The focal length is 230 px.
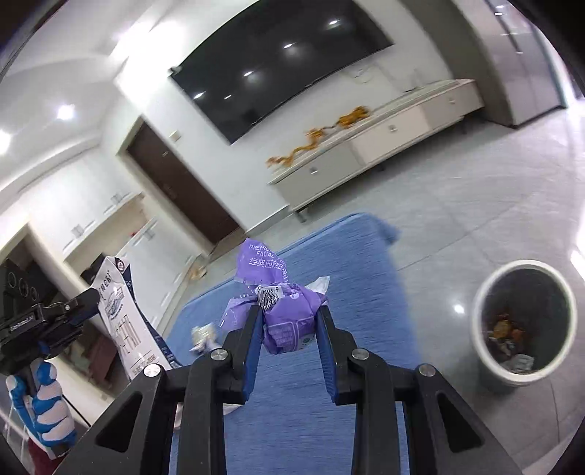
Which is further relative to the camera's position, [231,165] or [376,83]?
[231,165]

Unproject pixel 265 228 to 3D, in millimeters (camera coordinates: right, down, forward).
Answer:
(-218, -246, 2135)

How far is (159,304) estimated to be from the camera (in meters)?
2.161

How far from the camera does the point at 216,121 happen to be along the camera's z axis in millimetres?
1476

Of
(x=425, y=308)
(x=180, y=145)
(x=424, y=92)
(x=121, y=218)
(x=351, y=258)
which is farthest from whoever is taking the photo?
(x=121, y=218)

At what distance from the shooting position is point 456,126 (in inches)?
48.56

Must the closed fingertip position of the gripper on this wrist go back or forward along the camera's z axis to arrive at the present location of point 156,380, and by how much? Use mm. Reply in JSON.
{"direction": "back", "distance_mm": 76}

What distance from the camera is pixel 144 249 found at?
225.2cm

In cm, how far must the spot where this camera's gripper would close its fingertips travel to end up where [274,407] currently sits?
17.5

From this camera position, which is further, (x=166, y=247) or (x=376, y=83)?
(x=166, y=247)

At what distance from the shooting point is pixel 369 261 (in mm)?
306

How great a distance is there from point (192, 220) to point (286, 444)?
3082mm

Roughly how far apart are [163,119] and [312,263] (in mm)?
2055

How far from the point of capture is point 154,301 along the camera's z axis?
210.8 centimetres

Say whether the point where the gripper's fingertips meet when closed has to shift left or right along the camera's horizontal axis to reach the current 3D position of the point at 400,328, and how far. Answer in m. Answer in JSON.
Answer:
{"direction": "right", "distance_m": 0.118}

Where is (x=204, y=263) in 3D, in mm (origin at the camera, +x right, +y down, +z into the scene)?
(-1072, 119, 2726)

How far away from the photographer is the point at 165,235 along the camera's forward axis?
8.564 feet

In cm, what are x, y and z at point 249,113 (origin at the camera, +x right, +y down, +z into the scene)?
(-29.8, -106.5, 143.2)

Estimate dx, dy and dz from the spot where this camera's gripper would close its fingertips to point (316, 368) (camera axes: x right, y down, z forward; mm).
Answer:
(31, 95, 105)

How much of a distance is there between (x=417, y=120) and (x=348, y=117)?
1.643ft

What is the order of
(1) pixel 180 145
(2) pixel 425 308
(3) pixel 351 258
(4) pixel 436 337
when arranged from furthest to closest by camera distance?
1. (1) pixel 180 145
2. (2) pixel 425 308
3. (4) pixel 436 337
4. (3) pixel 351 258

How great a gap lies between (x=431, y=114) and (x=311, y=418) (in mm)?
1740

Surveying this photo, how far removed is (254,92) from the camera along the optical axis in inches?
52.25

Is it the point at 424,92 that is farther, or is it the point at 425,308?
the point at 424,92

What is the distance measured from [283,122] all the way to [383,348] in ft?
5.628

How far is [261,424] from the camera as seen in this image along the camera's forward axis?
0.214 m

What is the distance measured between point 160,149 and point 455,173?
9.825 feet
